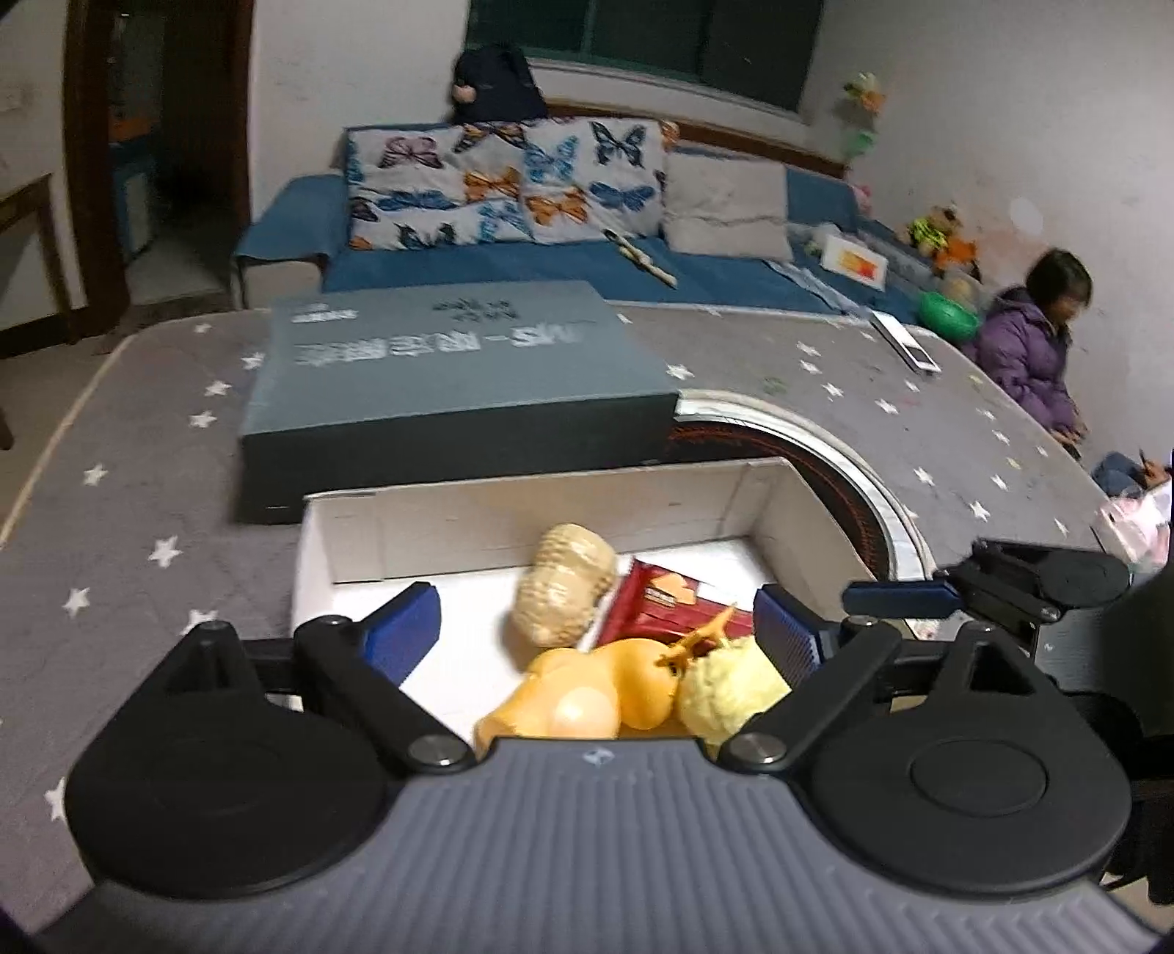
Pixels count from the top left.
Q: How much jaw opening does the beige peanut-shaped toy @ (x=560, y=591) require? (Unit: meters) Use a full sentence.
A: A grasp on the beige peanut-shaped toy @ (x=560, y=591) requires a jaw opening of about 0.040 meters.
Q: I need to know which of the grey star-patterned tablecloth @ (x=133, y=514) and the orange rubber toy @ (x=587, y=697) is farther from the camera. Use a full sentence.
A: When the grey star-patterned tablecloth @ (x=133, y=514) and the orange rubber toy @ (x=587, y=697) are compared by camera distance, the farther is the grey star-patterned tablecloth.
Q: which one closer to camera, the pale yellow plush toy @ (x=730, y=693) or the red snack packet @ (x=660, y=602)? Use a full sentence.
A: In the depth comparison of the pale yellow plush toy @ (x=730, y=693) and the red snack packet @ (x=660, y=602), the closer one is the pale yellow plush toy.
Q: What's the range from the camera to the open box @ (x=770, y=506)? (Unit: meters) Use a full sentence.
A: The estimated depth of the open box @ (x=770, y=506) from the camera is 0.331 meters.
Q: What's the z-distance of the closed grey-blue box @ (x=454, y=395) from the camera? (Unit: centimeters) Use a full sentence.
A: The distance from the camera to the closed grey-blue box @ (x=454, y=395) is 30.9 centimeters.
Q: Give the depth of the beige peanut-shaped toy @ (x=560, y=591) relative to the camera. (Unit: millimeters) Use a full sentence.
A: In this image, the depth of the beige peanut-shaped toy @ (x=560, y=591) is roughly 251 millimeters.
